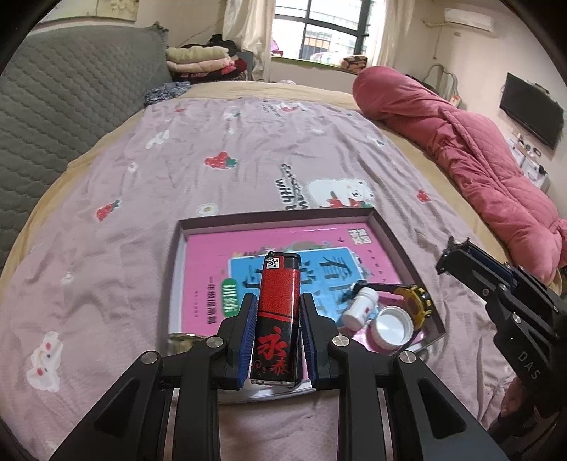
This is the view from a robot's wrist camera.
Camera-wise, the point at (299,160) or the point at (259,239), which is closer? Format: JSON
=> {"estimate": "point at (259,239)"}
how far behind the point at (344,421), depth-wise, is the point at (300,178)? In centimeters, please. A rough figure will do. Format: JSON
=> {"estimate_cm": 38}
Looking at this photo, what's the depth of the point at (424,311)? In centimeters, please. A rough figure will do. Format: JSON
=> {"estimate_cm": 20}
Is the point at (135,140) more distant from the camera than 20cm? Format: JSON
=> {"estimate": true}
